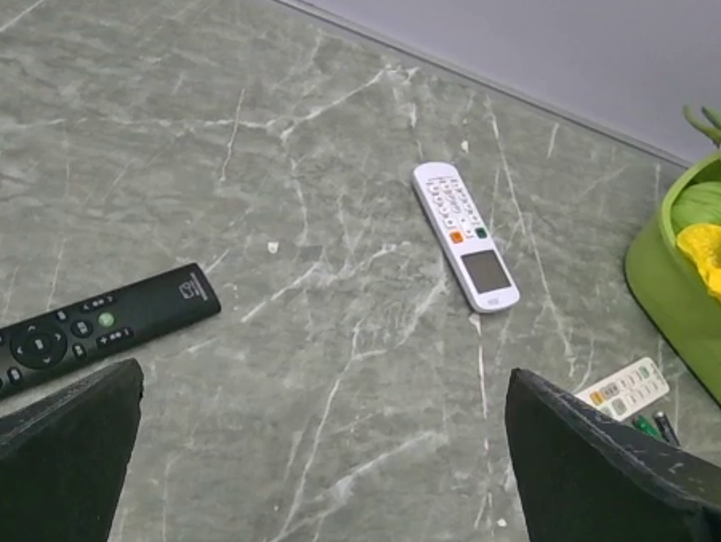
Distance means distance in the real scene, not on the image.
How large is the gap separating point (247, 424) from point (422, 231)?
9.29 inches

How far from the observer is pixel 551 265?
59.5 cm

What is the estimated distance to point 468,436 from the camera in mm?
460

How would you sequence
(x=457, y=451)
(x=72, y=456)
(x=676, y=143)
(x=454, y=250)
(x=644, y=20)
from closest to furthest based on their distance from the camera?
(x=72, y=456), (x=457, y=451), (x=454, y=250), (x=644, y=20), (x=676, y=143)

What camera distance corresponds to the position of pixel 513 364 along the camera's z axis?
513mm

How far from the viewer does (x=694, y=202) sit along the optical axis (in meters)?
0.588

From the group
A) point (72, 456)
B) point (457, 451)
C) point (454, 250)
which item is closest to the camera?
point (72, 456)

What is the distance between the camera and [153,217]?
44.4 cm

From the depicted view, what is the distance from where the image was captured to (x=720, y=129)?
2.190 feet

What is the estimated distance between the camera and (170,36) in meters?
0.541

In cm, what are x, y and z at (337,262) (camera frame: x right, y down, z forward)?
(-1.8, -0.6, 49.2)

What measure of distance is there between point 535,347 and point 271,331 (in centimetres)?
23.3

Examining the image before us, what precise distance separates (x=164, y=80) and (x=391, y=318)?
266mm

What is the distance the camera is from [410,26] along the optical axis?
66.6 centimetres

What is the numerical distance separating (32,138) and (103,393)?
37.8 centimetres

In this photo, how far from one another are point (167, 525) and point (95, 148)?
0.883ft

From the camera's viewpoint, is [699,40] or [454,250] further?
[699,40]

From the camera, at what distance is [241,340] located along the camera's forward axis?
0.424m

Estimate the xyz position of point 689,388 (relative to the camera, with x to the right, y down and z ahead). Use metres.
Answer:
(0.309, 0.111, 0.587)

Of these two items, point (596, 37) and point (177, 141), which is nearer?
point (177, 141)

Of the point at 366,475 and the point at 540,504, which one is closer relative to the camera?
the point at 540,504

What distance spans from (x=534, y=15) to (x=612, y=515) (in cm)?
64.5

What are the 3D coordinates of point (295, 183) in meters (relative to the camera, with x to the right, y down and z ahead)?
(-0.053, -0.070, 0.515)
